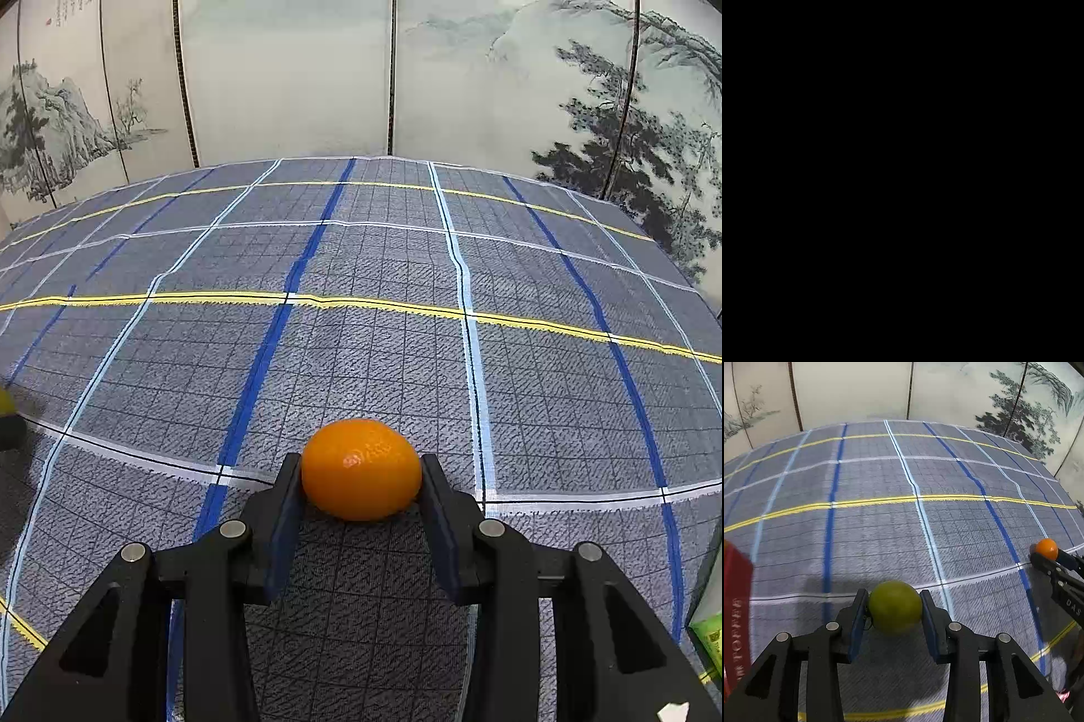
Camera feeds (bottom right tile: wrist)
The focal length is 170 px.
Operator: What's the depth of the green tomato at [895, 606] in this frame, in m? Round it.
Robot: 0.09
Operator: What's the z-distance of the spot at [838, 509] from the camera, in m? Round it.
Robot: 0.18
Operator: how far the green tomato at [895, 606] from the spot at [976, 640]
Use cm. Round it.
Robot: 5
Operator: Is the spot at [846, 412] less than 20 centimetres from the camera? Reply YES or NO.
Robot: NO
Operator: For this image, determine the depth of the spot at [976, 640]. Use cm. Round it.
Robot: 6
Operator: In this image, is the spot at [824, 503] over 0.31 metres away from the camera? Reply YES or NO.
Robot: NO
